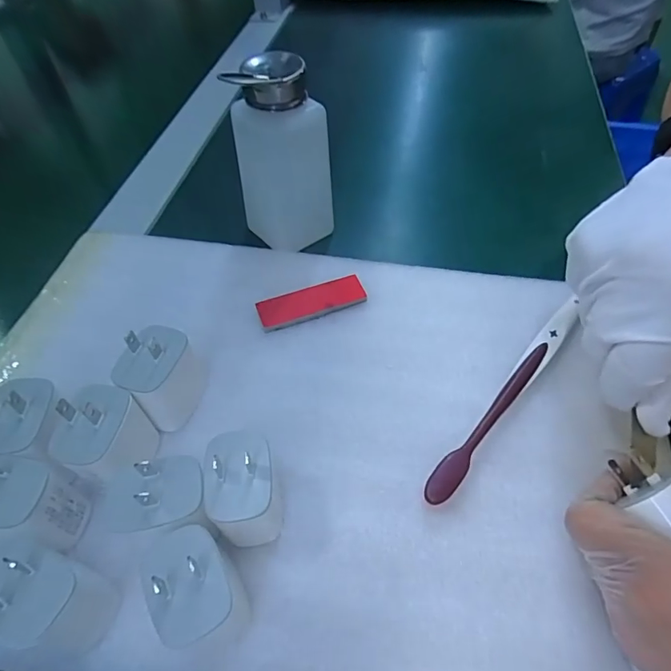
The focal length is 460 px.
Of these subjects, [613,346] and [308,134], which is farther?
[308,134]

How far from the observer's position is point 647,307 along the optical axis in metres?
0.19

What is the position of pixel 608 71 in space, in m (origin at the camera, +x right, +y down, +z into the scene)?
(0.630, -0.608, 1.065)

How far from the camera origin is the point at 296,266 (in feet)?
1.13

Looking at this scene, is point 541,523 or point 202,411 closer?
point 541,523

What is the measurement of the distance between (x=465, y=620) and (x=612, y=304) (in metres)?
0.16

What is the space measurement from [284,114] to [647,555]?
0.948 ft

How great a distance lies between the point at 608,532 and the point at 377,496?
0.346 ft

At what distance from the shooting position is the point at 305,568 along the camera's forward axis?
22.4cm

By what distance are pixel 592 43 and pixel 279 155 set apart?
1041mm

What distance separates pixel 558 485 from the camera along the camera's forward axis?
0.25 m

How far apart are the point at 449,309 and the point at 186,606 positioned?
9.19 inches

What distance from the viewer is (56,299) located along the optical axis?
1.064ft

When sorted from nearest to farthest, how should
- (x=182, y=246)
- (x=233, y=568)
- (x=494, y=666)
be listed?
(x=494, y=666), (x=233, y=568), (x=182, y=246)

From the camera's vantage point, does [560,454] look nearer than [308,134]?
Yes

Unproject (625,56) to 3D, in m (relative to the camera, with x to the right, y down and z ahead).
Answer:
(0.657, -0.632, 1.047)

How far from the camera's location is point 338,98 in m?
0.66

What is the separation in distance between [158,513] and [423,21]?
2.396 ft

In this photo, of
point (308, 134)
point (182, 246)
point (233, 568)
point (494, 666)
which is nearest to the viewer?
point (494, 666)

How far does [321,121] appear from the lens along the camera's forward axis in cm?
30.3

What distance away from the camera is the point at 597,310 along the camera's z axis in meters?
0.22

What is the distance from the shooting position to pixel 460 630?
20.7cm

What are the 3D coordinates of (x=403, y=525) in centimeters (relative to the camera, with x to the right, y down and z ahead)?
(3.4, 9.7, 23.5)
